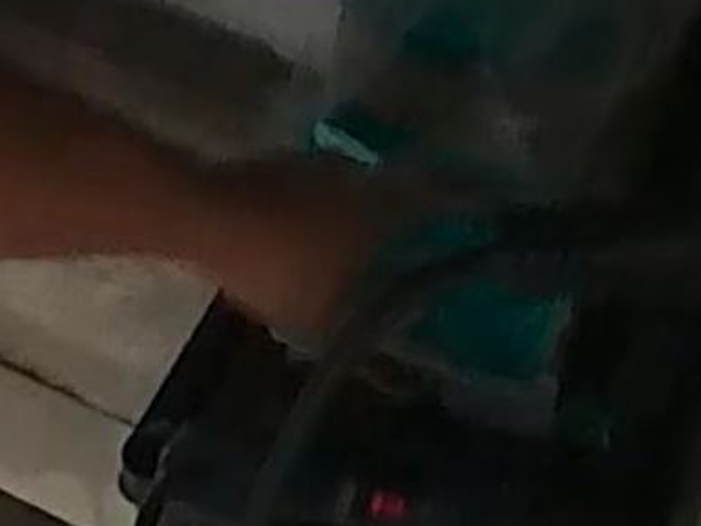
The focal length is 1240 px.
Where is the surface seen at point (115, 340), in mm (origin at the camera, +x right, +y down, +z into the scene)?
(-186, 62, 999)

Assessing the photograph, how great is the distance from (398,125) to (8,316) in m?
0.510

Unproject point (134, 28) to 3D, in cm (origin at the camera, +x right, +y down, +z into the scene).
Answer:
(-21.3, -23.2, 124.3)

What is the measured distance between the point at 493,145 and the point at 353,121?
71 millimetres

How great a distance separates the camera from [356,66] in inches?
24.14

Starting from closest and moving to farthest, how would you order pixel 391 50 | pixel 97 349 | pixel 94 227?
pixel 94 227 < pixel 391 50 < pixel 97 349

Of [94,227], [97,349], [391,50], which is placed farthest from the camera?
[97,349]

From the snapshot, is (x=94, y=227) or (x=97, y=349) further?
(x=97, y=349)

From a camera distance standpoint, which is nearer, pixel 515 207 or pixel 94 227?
pixel 94 227

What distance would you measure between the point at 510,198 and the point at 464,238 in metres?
0.031

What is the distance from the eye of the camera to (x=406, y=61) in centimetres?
61.4

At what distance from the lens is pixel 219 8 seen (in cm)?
114.1

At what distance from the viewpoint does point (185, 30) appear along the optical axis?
120.0 centimetres

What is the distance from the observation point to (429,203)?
0.618m

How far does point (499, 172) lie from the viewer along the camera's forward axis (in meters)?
0.619

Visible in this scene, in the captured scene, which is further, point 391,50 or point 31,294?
point 31,294

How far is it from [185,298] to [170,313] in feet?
0.058

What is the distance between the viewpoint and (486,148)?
618 mm

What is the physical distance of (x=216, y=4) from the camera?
113.7 cm

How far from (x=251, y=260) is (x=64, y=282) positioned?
1.814 feet

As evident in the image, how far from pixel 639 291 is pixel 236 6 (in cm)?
59.6

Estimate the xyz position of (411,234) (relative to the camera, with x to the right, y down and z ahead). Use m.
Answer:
(0.031, -0.014, 0.615)

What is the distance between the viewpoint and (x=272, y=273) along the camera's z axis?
19.41 inches
